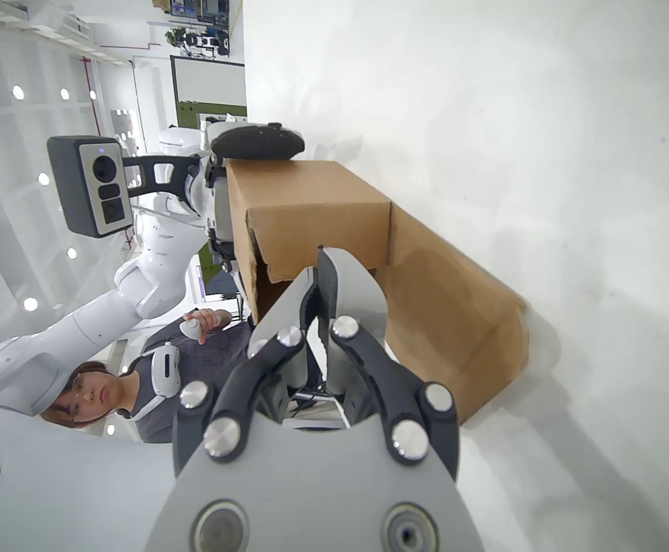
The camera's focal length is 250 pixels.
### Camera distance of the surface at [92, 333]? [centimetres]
42.8

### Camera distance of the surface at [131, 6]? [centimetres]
381.5

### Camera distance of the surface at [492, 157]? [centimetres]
8.0

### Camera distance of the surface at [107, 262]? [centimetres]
559.1

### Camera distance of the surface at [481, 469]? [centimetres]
9.8

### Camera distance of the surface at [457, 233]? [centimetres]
9.8

